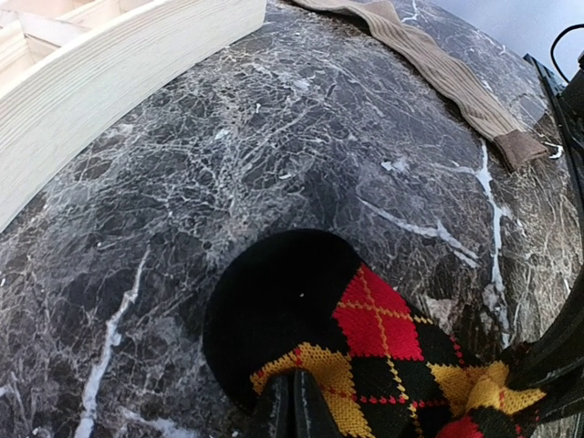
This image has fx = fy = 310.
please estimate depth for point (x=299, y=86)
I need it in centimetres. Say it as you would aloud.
Eighteen centimetres
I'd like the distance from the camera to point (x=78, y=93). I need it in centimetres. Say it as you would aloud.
Eleven centimetres
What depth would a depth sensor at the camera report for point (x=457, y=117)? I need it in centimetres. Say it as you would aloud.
Twenty-one centimetres
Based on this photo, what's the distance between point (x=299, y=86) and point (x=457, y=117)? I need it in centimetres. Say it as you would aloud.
Twelve centimetres
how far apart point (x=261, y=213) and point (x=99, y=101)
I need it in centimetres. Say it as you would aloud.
Ten centimetres
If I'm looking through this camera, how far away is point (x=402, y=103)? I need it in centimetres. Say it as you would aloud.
Twenty centimetres
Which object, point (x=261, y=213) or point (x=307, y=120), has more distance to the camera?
Point (x=307, y=120)
